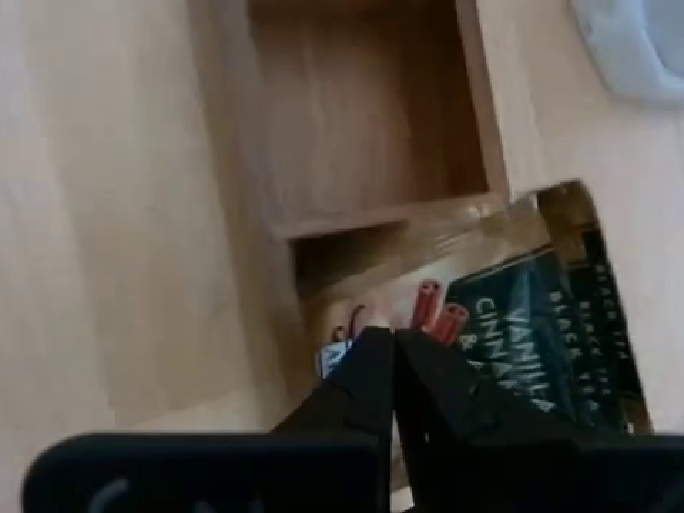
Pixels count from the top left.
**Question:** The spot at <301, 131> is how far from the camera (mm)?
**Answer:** approx. 167 mm

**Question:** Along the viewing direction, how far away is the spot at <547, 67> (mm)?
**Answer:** approx. 213 mm

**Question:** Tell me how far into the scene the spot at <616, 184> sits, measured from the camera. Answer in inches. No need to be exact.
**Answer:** approx. 9 in

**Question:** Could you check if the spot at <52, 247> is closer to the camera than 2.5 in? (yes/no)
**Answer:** no

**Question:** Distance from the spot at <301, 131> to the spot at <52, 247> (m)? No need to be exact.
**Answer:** approx. 0.09 m

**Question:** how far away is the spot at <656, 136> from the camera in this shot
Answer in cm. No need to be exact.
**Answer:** approx. 24 cm

